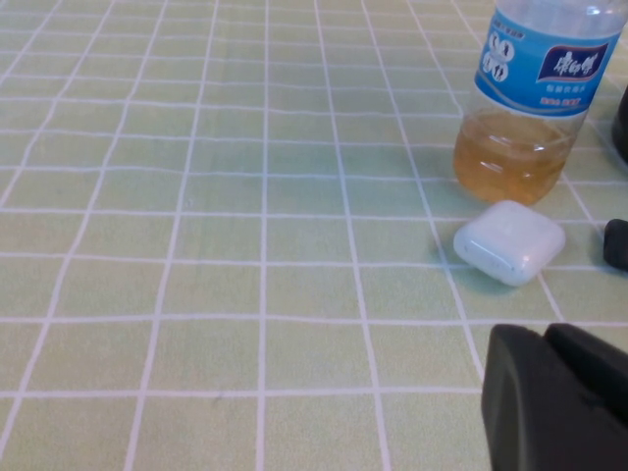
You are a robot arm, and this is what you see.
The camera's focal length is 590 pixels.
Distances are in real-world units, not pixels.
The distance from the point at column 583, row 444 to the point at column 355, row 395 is 7 inches.
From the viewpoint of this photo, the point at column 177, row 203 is 13 inches away.
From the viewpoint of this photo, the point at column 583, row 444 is 3 inches away.
